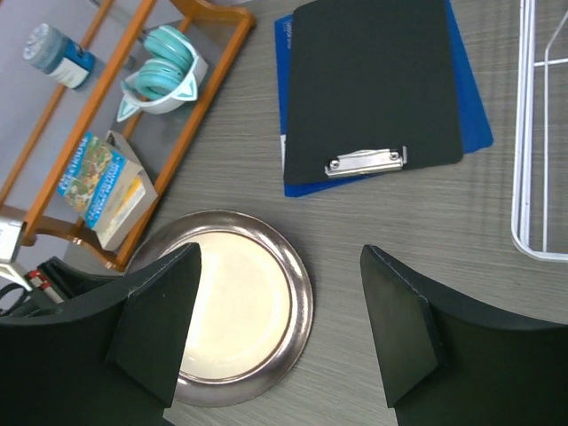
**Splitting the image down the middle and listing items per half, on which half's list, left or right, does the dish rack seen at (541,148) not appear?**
left

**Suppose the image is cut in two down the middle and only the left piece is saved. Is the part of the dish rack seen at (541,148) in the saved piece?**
no

